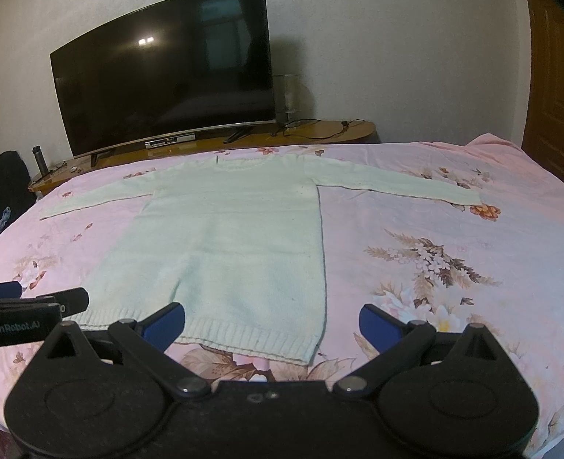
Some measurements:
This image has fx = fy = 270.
Work out how much farther point (x=373, y=151) lies from the camera than point (x=369, y=366) does. (in centimeters)
Answer:
67.9 cm
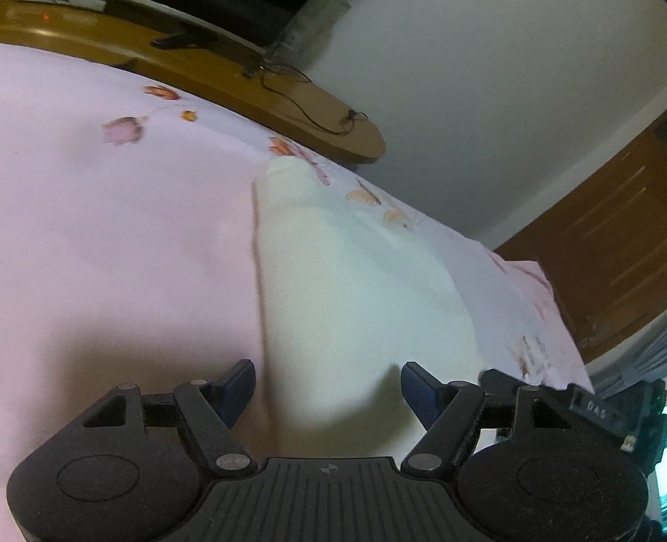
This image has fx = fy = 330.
Work out how much farther point (x=257, y=66) lies from the camera than point (x=188, y=216) does. (in centimeters)
Answer:
49.4 cm
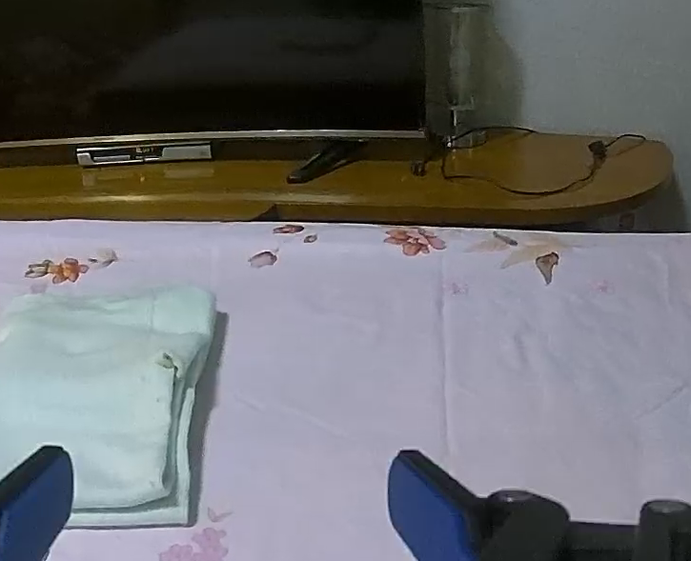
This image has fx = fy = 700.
Work out how much farther point (x=366, y=5) lies from the camera than point (x=460, y=443) does. (in centimeters)
Answer:
63.1 cm
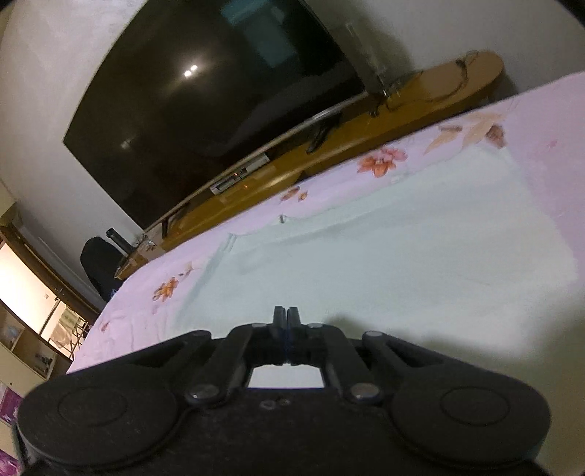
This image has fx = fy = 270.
Work out how much farther point (x=243, y=148) lies from the camera than point (x=340, y=307) does. (in centimeters)
Answer:
66.1 cm
